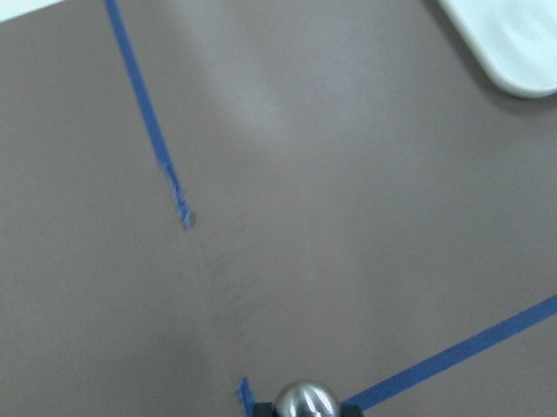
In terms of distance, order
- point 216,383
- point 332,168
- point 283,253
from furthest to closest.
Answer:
point 332,168 → point 283,253 → point 216,383

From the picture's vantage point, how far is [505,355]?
0.904ft

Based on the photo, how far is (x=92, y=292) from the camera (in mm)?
308

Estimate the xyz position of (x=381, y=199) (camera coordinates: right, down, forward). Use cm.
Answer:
(8.3, -0.9, 32.6)

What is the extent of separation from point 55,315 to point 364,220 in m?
0.246

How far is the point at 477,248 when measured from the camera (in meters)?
0.307

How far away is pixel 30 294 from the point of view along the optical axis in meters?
0.311

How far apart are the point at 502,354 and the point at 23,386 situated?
1.100 ft

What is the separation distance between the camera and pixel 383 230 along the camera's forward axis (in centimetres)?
31.6

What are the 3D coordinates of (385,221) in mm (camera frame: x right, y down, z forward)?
(83, 9, 318)

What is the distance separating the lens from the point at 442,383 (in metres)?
0.270

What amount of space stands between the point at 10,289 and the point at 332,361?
25.2 centimetres

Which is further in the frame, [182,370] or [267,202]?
[267,202]

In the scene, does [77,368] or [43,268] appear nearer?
[77,368]

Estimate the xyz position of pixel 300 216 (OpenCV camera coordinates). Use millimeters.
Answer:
(17, 5, 322)

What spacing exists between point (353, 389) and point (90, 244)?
22.8 centimetres

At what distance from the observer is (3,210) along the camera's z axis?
1.118ft

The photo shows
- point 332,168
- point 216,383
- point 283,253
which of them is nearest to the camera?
point 216,383

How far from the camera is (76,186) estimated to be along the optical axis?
34.3 centimetres

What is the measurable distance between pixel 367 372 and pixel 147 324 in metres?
0.160

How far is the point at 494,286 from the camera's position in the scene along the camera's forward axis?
0.295 meters

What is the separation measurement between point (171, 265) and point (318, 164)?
0.472ft
